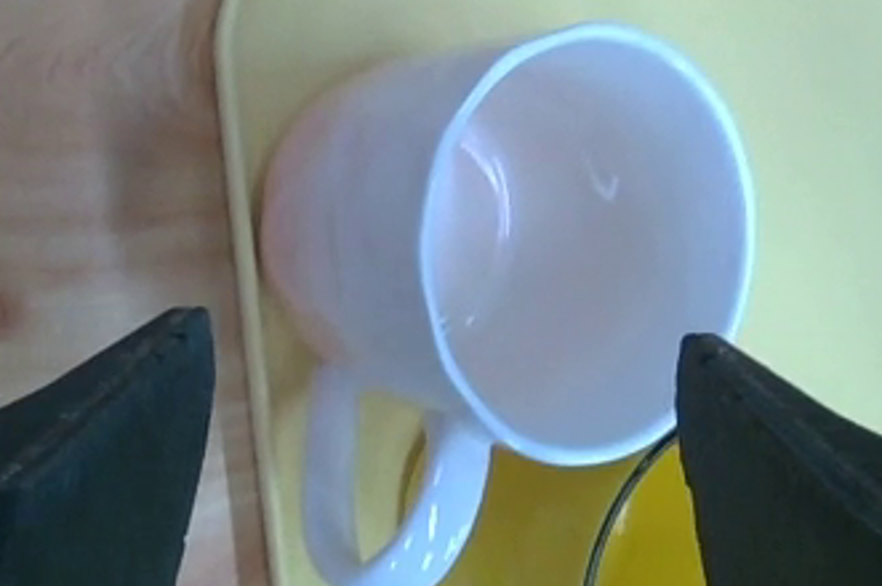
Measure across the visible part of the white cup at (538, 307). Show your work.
Actual span ~ 10.0 cm
Endpoints: (311, 342), (751, 275)
Span in pixels = sqrt((751 - 311)**2 + (342 - 275)**2) = 445 px
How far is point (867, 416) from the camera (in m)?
0.393
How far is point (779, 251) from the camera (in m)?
0.364
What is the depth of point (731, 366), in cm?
12.5
